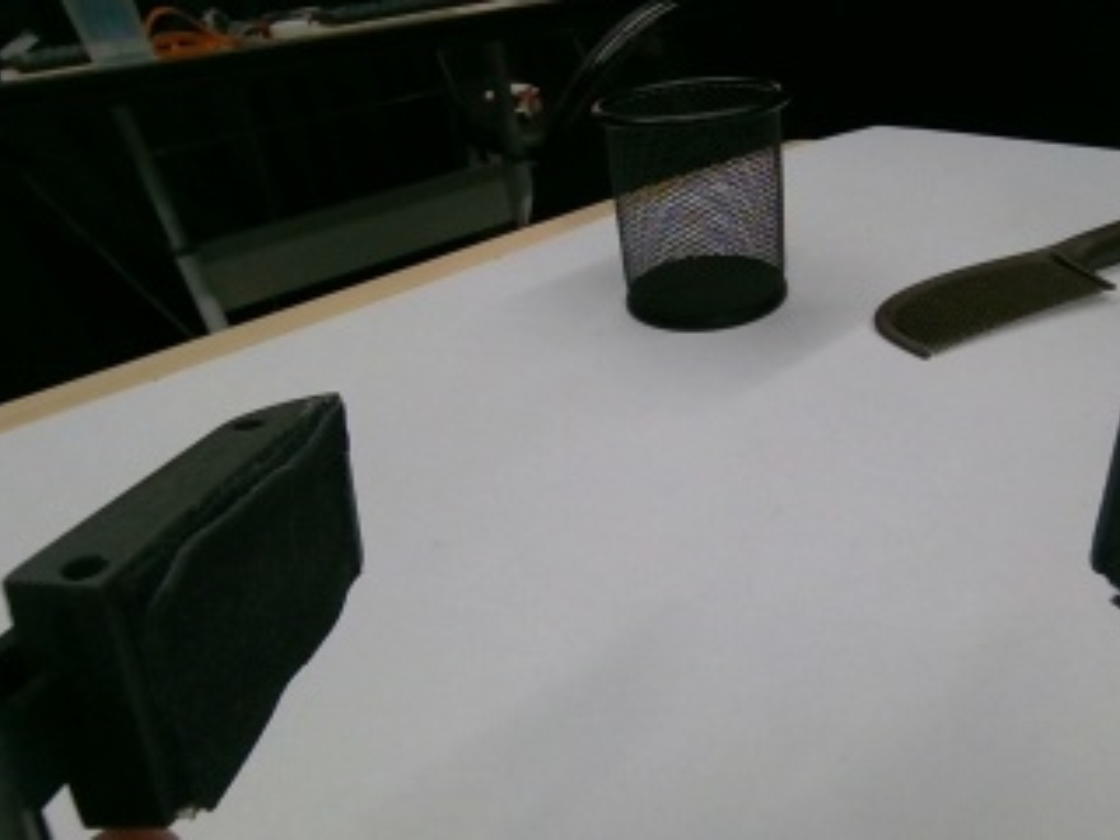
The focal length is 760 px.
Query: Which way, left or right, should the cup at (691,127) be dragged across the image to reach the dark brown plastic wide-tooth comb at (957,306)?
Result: right
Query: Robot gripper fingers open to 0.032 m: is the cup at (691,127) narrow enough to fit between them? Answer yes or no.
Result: No.
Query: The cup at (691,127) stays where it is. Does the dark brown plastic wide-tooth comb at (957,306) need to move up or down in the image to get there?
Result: up
